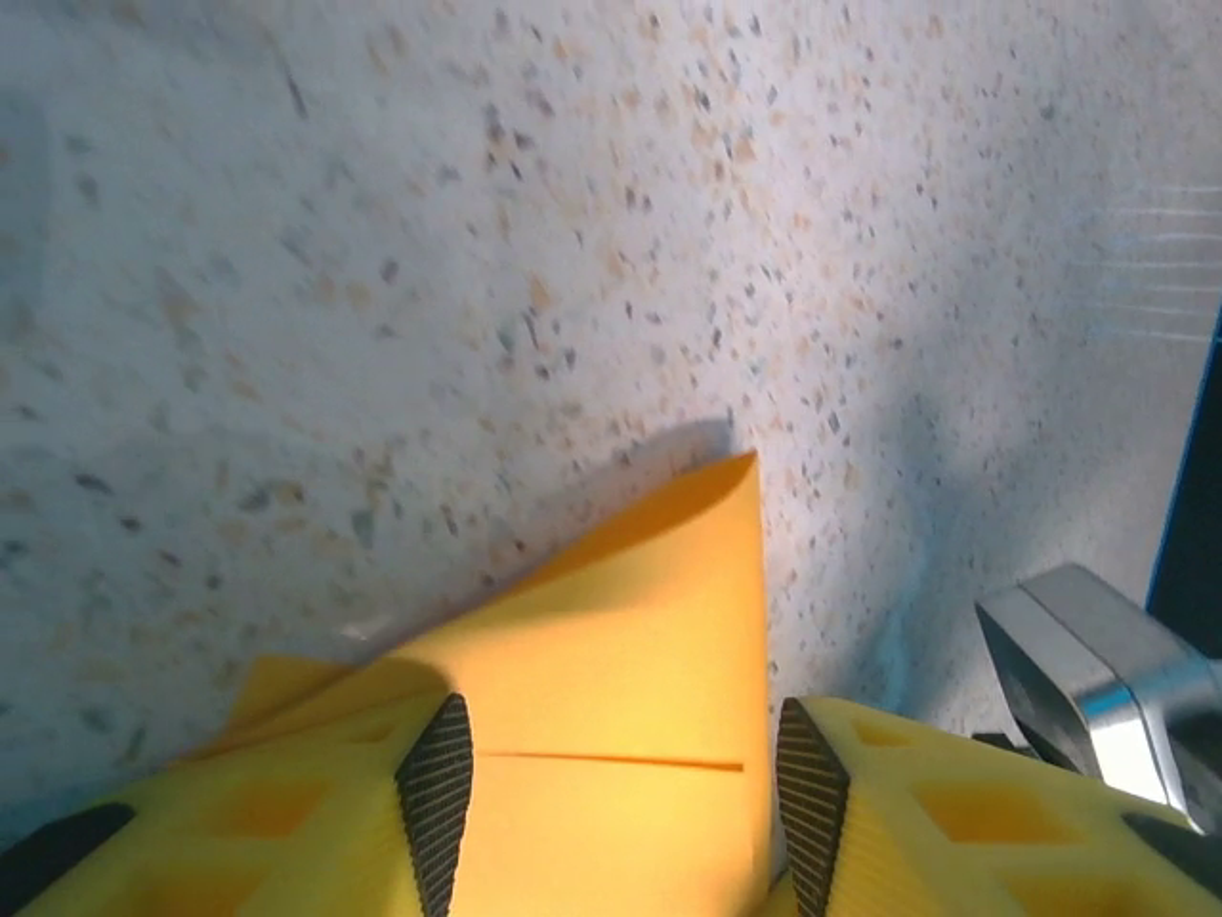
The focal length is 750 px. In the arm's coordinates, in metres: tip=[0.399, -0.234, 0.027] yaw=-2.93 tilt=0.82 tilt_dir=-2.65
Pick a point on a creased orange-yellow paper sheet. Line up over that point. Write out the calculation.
Creased orange-yellow paper sheet: at (613, 677)
Spot straight below the gripper: (543, 684)
Gap right in the picture ≈ 0.013 m
Gap up in the picture ≈ -0.005 m
Picture right, in the arm's axes = (cos(yaw), sin(yaw)) = (cos(-2.93), sin(-2.93)) = (-0.978, -0.210)
Picture up, in the arm's axes = (-sin(yaw), cos(yaw)) = (0.210, -0.978)
Move = gap right · picture right + gap up · picture up = 0.013 · (-0.978, -0.210) + (-0.005) · (0.210, -0.978) = (-0.014, 0.002) m
Goal = tip + move = (0.399, -0.234) + (-0.014, 0.002) = (0.385, -0.232) m
Distance to move = √((-0.014)² + 0.002²) = 0.014 m
Lined up to begin with (within 0.02 m)? 0.014 < 0.02, so yes
